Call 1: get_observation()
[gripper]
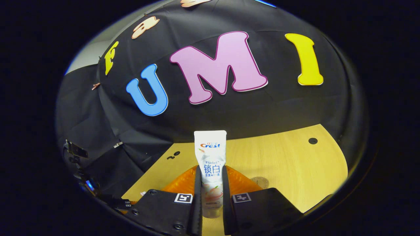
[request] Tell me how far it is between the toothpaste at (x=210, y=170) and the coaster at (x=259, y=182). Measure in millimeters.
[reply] 313 millimeters
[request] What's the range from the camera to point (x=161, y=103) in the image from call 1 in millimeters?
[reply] 537 millimeters
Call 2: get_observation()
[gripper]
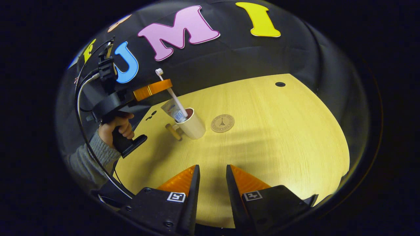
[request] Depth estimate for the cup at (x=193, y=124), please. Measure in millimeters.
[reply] 348 millimeters
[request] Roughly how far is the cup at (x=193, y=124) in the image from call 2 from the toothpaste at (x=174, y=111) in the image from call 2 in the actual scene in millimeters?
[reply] 79 millimeters
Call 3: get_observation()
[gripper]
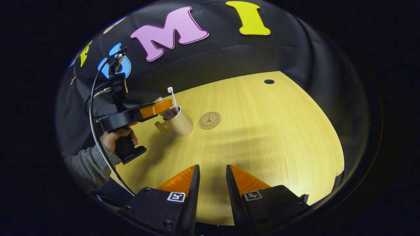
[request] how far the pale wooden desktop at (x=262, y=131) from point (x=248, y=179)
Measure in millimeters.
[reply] 216 millimeters
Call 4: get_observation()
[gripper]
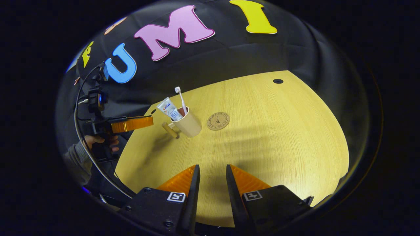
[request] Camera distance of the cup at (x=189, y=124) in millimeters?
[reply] 362 millimeters
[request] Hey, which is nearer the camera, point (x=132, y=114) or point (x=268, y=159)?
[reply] Point (x=268, y=159)
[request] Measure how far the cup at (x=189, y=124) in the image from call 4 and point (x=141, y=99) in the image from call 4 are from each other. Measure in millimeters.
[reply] 659 millimeters
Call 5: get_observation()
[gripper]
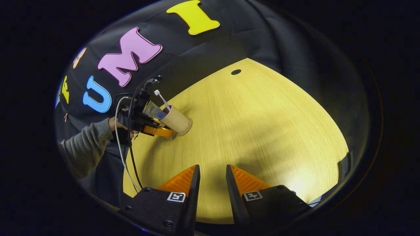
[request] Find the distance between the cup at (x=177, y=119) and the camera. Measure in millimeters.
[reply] 361 millimeters
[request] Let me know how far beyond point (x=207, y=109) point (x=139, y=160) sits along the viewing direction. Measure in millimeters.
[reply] 69 millimeters
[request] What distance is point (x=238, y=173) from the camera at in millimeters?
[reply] 117 millimeters
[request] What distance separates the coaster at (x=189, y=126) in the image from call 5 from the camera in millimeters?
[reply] 388 millimeters
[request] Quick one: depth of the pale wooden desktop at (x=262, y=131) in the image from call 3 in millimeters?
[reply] 282 millimeters
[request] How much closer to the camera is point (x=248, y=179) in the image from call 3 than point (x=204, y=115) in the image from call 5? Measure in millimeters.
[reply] 284 millimeters
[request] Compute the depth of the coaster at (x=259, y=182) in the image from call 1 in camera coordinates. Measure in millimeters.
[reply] 297 millimeters
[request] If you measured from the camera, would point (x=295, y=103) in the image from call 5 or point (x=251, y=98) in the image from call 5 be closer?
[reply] Point (x=295, y=103) in the image from call 5
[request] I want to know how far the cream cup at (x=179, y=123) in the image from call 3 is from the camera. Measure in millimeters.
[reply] 360 millimeters
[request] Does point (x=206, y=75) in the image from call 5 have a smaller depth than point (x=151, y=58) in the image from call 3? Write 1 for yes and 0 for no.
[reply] 0
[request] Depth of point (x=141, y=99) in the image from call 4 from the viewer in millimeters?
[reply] 727 millimeters
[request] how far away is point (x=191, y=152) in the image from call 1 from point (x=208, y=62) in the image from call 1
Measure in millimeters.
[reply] 588 millimeters
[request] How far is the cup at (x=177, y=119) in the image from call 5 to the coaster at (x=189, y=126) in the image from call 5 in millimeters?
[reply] 57 millimeters
